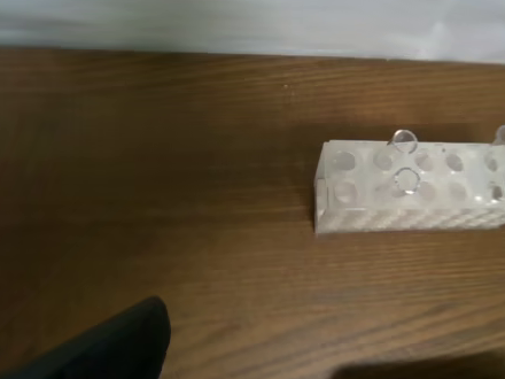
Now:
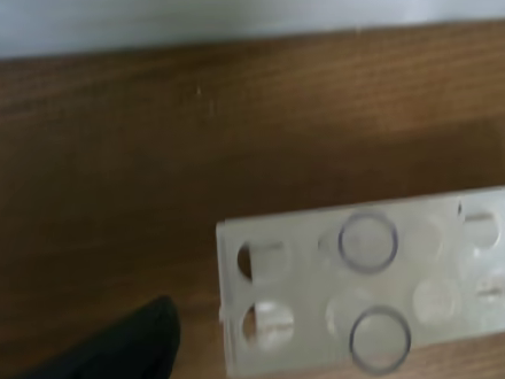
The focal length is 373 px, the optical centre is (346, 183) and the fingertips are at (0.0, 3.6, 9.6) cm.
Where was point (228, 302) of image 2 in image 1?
[329, 177]
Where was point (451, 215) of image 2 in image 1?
[439, 152]
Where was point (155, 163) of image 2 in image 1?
[256, 125]
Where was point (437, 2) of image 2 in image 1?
[440, 48]
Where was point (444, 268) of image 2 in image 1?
[436, 178]
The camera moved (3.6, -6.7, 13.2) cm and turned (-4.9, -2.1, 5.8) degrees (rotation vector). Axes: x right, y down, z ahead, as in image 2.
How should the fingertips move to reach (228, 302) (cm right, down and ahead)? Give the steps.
Match in image 1: (329, 177)
Lens distortion: small
Without the rotation = (329, 177) rotated by (4.9, 2.1, -5.8) degrees = (340, 146)
Parallax in y = 146 - 302 = -156 px
Pixels from centre = 146 - 183 = -37 px
Depth = (focal length * move down - pixels from centre * move ahead) / parallax = (373 * (-6.7) - (-37) * 13.2) / (-156) = (-2499.1 - (-488.4)) / (-156) = -2010.7 / (-156) = 12.9 cm
Right of the camera = (x - centre x) * depth / focal length = (228 - 346) * 12.9 / 373 = -4.1 cm
Down from the camera = (y - centre y) * depth / focal length = (302 - 183) * 12.9 / 373 = 4.1 cm
From the fingertips = (right, down, depth) - fingertips = (-4.1, 4.1, 12.9) - (0.0, 3.6, 9.6) = (-4.1, 0.5, 3.3) cm
Would the fingertips close on that exact spot? no
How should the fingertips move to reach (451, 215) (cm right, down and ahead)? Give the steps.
Match in image 1: (439, 152)
Lens distortion: small
Without the rotation = (439, 152) rotated by (4.9, 2.1, -5.8) degrees = (450, 109)
Parallax in y = 109 - 215 = -106 px
Pixels from centre = 109 - 183 = -74 px
Depth = (focal length * move down - pixels from centre * move ahead) / parallax = (373 * (-6.7) - (-74) * 13.2) / (-106) = (-2499.1 - (-976.8)) / (-106) = -1522.3 / (-106) = 14.4 cm
Right of the camera = (x - centre x) * depth / focal length = (451 - 346) * 14.4 / 373 = 4.1 cm
Down from the camera = (y - centre y) * depth / focal length = (215 - 183) * 14.4 / 373 = 1.2 cm
From the fingertips = (right, down, depth) - fingertips = (4.1, 1.2, 14.4) - (0.0, 3.6, 9.6) = (4.1, -2.4, 4.8) cm
Would the fingertips close on that exact spot? no
